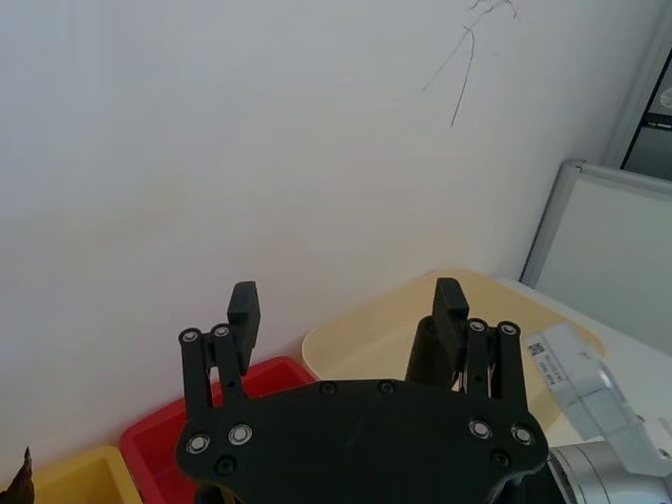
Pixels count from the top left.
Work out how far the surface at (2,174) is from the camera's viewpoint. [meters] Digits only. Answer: 0.231
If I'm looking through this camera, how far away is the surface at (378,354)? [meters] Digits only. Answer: 0.560
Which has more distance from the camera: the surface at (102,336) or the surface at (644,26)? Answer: surface at (644,26)
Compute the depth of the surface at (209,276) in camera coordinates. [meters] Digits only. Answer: 0.358
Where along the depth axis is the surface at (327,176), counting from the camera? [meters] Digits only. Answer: 0.401
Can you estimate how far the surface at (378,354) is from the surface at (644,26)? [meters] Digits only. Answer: 0.799
